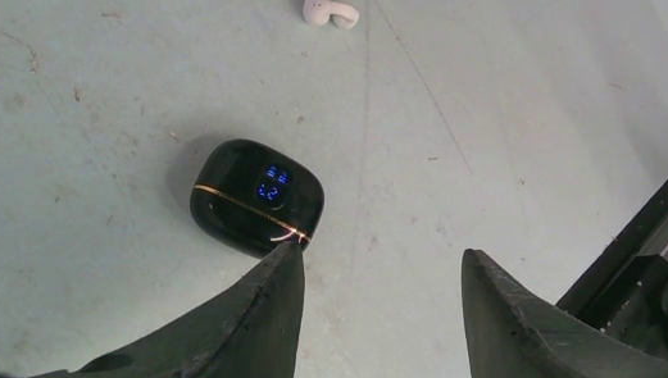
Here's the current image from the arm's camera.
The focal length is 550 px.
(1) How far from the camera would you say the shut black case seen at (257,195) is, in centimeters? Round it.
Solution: about 23 centimeters
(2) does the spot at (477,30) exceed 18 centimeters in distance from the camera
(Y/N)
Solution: Y
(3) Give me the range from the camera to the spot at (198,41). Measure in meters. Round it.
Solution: about 0.25 meters
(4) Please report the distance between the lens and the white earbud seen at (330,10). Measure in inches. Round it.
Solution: about 10 inches
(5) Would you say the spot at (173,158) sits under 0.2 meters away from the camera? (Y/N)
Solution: N
